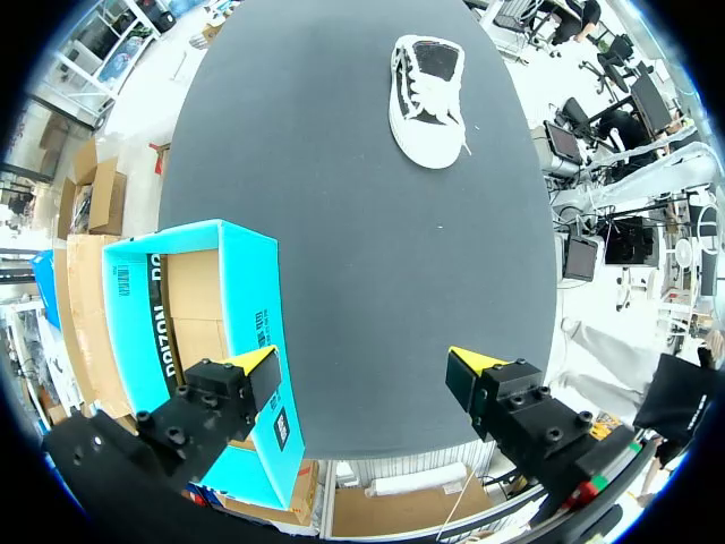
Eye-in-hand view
lens-to-spot at <546, 125> distance:
744 millimeters
depth to the spot at <377, 370>:
318 millimeters
the spot at <356, 438> depth (from camera):
320 millimeters
the spot at <375, 138> depth:
313 millimeters
